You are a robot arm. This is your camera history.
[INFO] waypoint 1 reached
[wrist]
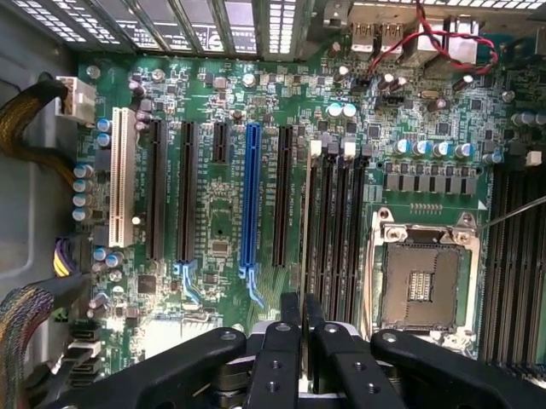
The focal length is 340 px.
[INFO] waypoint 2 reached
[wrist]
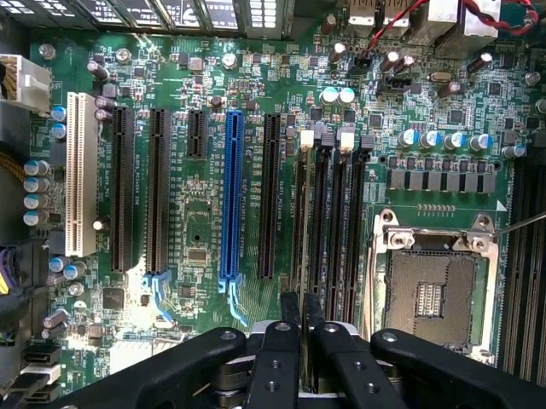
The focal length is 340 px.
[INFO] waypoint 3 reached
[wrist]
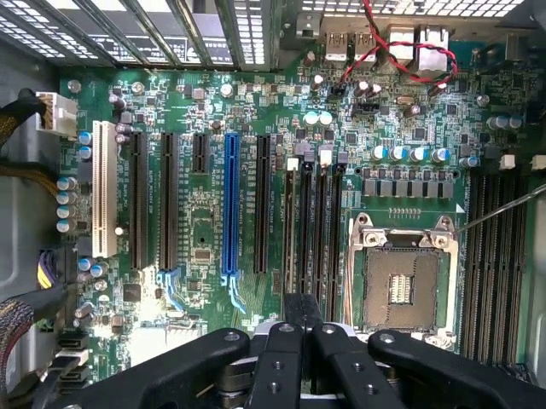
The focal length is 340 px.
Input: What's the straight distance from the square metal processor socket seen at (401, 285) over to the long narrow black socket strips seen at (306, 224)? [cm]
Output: 7.8 centimetres.
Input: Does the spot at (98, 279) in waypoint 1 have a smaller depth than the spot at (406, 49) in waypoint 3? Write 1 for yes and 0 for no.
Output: 0
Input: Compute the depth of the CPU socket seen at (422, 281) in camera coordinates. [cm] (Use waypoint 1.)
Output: 22.3 centimetres.
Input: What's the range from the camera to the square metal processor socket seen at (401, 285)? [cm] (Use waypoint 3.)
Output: 22.7 centimetres.
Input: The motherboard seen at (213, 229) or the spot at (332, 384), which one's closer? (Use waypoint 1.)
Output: The spot at (332, 384).
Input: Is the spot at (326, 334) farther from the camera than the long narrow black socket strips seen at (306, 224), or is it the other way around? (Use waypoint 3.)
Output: The long narrow black socket strips seen at (306, 224).
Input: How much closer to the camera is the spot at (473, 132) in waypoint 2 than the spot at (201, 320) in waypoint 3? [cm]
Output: 3.9 centimetres.
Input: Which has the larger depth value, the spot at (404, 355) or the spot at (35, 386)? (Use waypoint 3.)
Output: The spot at (35, 386).
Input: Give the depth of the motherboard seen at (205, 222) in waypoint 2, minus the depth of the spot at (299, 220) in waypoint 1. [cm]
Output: -3.0 centimetres.
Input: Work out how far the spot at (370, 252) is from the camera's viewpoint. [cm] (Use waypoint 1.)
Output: 21.7 centimetres.
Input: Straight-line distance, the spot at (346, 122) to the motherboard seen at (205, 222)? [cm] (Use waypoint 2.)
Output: 9.6 centimetres.
